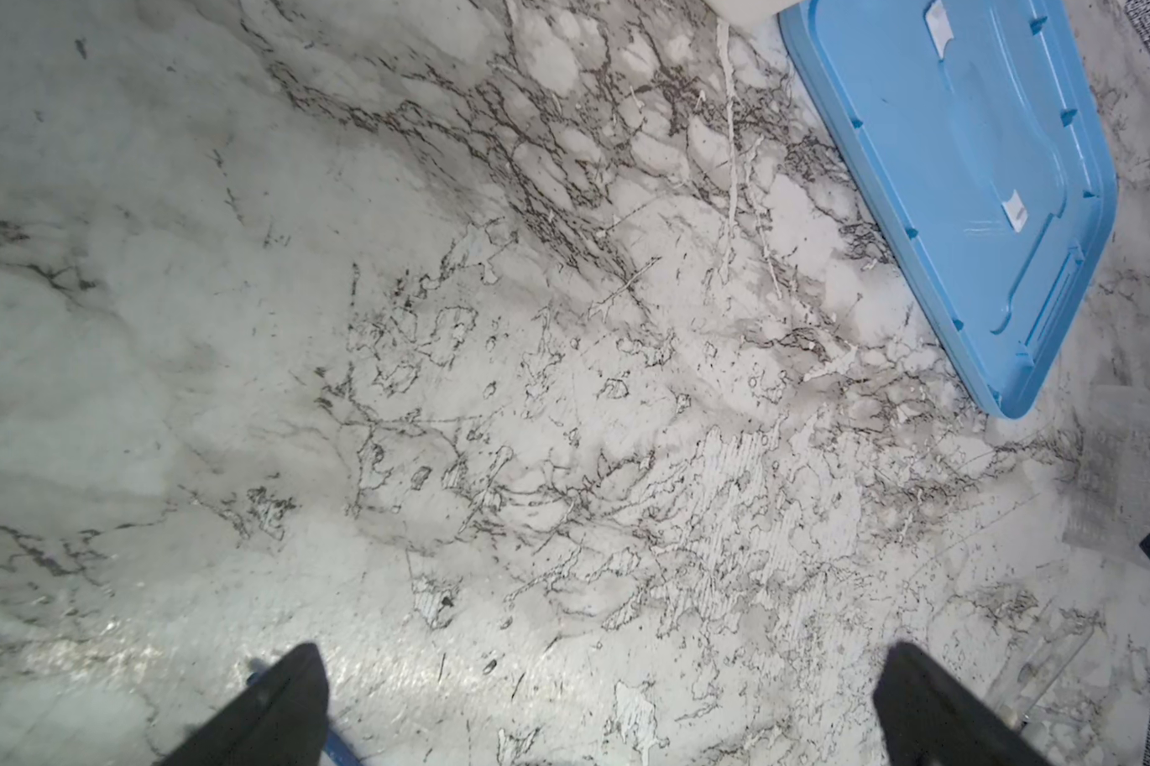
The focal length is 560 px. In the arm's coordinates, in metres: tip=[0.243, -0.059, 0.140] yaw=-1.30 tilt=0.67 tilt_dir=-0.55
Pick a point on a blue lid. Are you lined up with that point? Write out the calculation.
Blue lid: at (938, 58)
Going straight down, the gripper lands at: (411, 492)
Offset right in the image ≈ 0.323 m
Offset up in the image ≈ 0.220 m
Image right, in the arm's axes = (cos(yaw), sin(yaw)) = (cos(-1.30), sin(-1.30)) = (0.267, -0.964)
Image up, in the arm's axes = (-sin(yaw), cos(yaw)) = (0.964, 0.267)
Move = offset right · image right + offset up · image up = 0.323 · (0.267, -0.964) + 0.220 · (0.964, 0.267) = (0.298, -0.253) m
New position = tip + move = (0.243, -0.059) + (0.298, -0.253) = (0.541, -0.312) m
Length of the move = √(0.298² + (-0.253)²) = 0.391 m
Lined up (within 0.02 m)? 0.391 ≥ 0.02, so no
